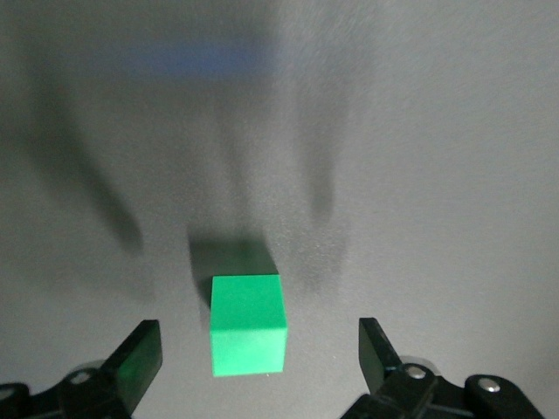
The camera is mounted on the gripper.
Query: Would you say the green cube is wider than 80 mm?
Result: No
